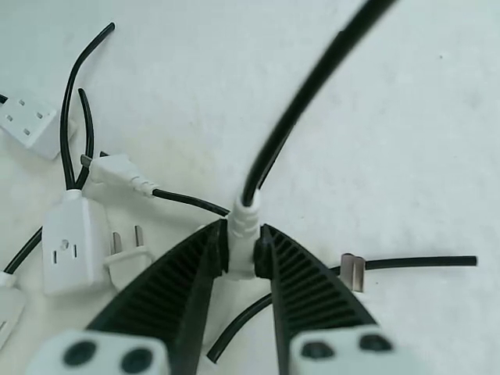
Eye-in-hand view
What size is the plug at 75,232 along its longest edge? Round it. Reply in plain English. Estimated 5 cm.
